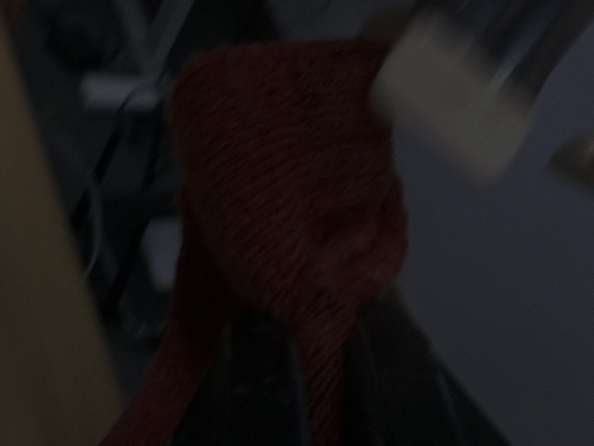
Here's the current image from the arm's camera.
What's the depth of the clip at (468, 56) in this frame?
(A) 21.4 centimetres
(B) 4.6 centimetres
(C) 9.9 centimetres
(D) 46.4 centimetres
C
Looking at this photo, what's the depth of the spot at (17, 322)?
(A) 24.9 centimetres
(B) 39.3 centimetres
A
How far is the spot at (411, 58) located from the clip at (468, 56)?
0.8 centimetres.
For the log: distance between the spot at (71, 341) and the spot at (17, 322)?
2.0 centimetres.
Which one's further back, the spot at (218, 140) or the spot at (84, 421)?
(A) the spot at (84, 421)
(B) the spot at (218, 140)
A
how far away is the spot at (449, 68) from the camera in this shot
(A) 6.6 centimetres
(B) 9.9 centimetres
B
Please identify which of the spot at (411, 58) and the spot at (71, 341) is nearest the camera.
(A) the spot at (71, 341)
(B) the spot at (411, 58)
B
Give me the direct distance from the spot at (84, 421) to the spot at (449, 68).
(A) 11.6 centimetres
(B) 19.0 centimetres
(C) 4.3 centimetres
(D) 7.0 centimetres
B
